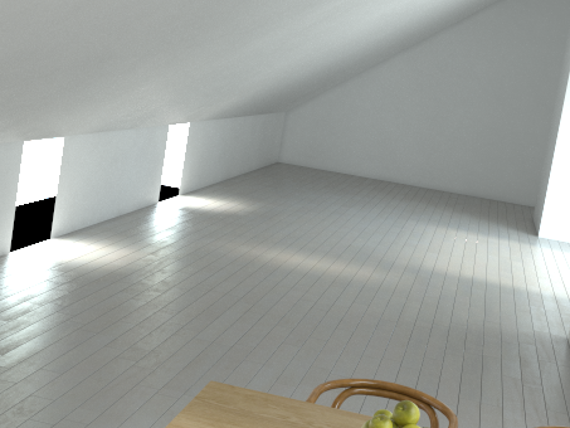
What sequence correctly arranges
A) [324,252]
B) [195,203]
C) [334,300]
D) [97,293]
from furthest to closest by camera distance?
1. [195,203]
2. [324,252]
3. [334,300]
4. [97,293]

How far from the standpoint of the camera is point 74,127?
9321 millimetres

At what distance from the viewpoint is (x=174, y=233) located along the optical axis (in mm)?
10905

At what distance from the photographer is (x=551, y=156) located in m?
15.5

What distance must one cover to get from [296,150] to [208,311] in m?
12.0

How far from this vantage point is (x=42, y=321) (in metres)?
6.96

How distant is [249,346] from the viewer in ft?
23.6

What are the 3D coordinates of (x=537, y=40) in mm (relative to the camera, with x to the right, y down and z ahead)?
(4225, -2902, 18895)

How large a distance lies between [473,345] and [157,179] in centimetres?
530

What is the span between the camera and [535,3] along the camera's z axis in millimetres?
18848

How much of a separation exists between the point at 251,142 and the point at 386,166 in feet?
10.7

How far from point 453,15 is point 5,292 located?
37.5ft

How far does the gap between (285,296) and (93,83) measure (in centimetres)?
235

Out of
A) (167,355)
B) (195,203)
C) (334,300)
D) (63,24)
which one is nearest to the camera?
(63,24)

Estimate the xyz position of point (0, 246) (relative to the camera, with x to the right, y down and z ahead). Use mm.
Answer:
(-2218, 251, 8598)

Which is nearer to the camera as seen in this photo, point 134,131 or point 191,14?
point 191,14

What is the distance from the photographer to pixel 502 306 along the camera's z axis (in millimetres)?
9958

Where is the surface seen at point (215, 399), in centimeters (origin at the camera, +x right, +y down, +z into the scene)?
(-21, 57, 345)

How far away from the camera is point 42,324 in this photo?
691 centimetres

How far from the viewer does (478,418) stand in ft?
21.3

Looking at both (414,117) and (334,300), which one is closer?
(334,300)

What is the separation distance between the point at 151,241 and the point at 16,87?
3855 mm

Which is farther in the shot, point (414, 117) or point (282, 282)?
point (414, 117)
